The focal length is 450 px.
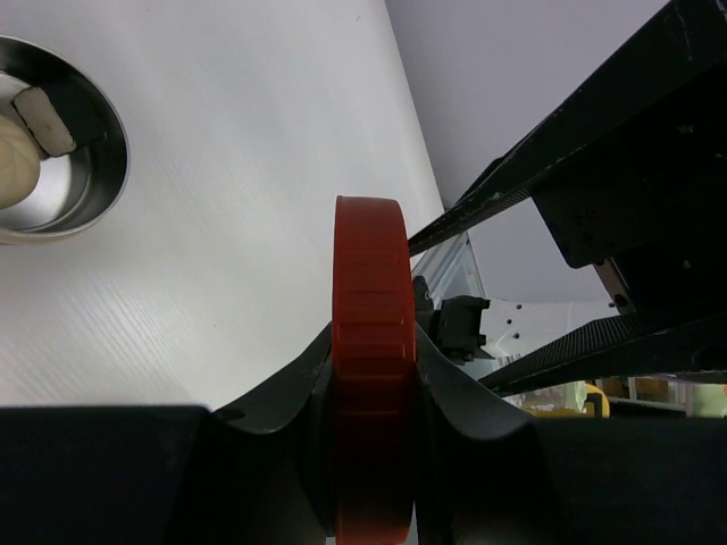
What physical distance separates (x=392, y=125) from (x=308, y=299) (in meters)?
0.320

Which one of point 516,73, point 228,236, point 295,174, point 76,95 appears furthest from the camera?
point 516,73

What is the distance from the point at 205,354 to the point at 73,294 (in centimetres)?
12.2

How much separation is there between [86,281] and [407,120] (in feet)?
1.765

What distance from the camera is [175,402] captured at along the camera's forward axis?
0.374 metres

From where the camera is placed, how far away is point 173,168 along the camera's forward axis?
375 mm

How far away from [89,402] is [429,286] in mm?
544

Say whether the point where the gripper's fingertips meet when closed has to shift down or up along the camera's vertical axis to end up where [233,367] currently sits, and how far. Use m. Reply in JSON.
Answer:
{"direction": "down", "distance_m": 0.071}

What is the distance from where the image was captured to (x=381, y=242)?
0.397 feet

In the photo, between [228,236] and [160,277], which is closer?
[160,277]

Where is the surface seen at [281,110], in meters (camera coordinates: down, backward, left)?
(-0.177, -0.480, 0.096)

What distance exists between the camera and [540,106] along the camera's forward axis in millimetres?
691

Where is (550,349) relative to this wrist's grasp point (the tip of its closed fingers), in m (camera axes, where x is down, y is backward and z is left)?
(0.009, -0.015, -0.067)

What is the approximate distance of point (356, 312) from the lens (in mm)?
107

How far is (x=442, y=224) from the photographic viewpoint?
0.518 feet

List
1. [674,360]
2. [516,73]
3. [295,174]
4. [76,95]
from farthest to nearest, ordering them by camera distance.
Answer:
[516,73] → [295,174] → [76,95] → [674,360]

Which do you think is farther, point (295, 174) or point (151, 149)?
point (295, 174)

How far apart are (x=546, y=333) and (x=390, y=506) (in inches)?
17.51

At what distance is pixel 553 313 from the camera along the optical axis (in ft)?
1.670

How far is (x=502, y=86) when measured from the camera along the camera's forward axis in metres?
0.700

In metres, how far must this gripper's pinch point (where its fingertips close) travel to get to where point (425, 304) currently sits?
0.576

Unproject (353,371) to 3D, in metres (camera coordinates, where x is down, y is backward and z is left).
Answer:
(0.023, -0.102, 0.004)

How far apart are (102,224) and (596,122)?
1.084ft

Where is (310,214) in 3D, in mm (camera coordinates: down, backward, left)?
(-69, -519, 68)

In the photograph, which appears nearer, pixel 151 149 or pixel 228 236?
pixel 151 149

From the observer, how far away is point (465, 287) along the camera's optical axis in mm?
885

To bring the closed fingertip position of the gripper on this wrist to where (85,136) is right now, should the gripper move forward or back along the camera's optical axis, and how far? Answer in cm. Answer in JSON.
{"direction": "forward", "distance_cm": 12.4}
